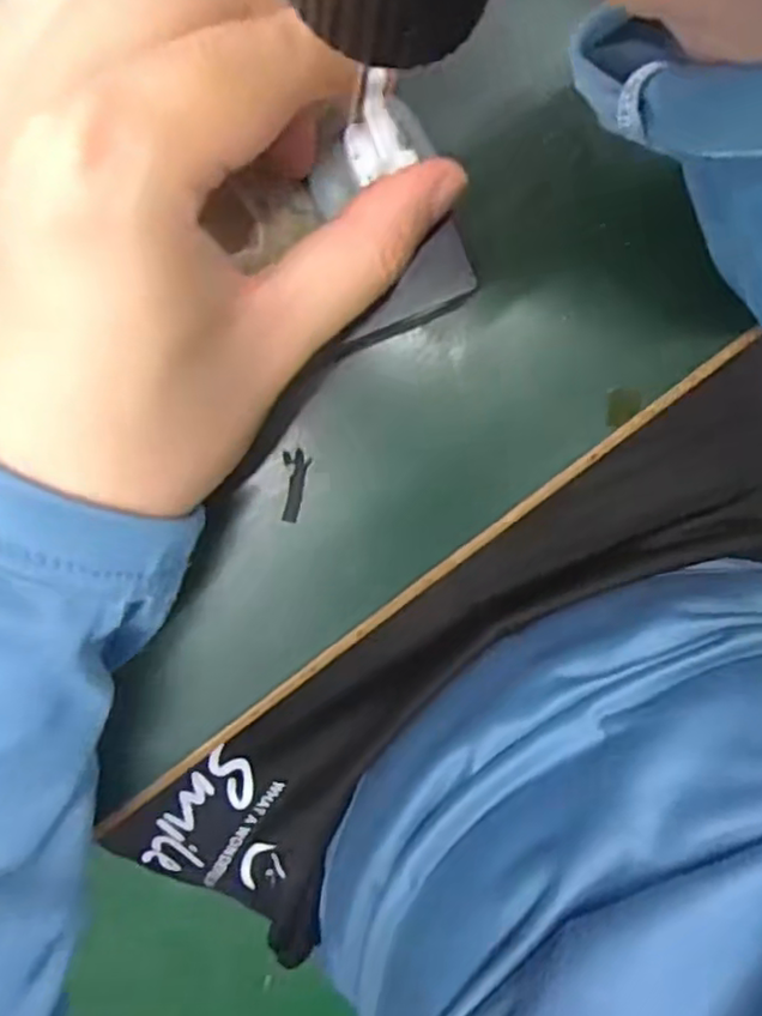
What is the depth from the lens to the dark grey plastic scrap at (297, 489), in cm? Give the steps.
Opposite edges: (297, 447), (296, 522)
Real size across the view: about 2.1 cm
Size in pixels = sqrt((297 - 296)^2 + (522 - 447)^2) = 75 px
Focal length: about 760 px
Depth = focal length * real size / size in pixels = 760 * 2.1 / 75 = 21.3 cm
